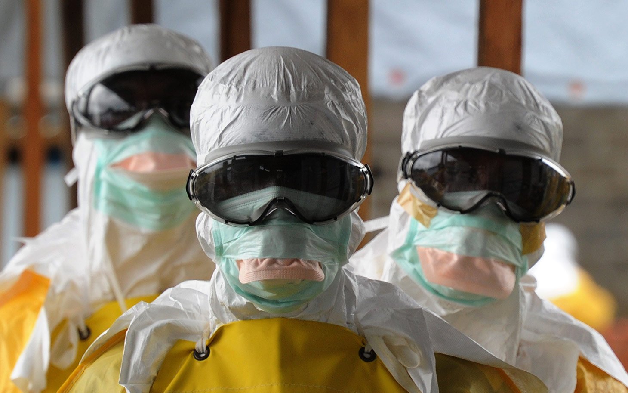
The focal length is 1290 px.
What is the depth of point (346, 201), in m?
1.261
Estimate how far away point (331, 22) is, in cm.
172.8
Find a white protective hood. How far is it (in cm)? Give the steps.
Location: (278, 111)
Endpoints: (190, 113), (365, 109)
Span in the image = √((365 - 190)² + (113 - 109)²) = 175 px
Actual span ≈ 17.1 cm
Depth = focal length · actual span / span in the image = 1290 · 17.1 / 175 = 126.1 cm
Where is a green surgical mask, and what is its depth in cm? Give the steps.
Location: (282, 246)
Endpoints: (216, 261), (346, 252)
Span in the image = √((346 - 216)² + (261 - 252)²) = 130 px
Actual span ≈ 12.7 cm
Depth = focal length · actual span / span in the image = 1290 · 12.7 / 130 = 126.0 cm
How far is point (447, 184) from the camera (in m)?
1.463
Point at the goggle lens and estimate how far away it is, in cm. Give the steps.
Location: (281, 186)
Endpoints: (188, 188), (371, 185)
Span in the image = √((371 - 188)² + (188 - 185)²) = 183 px
Actual span ≈ 17.7 cm
Depth = focal length · actual span / span in the image = 1290 · 17.7 / 183 = 124.8 cm
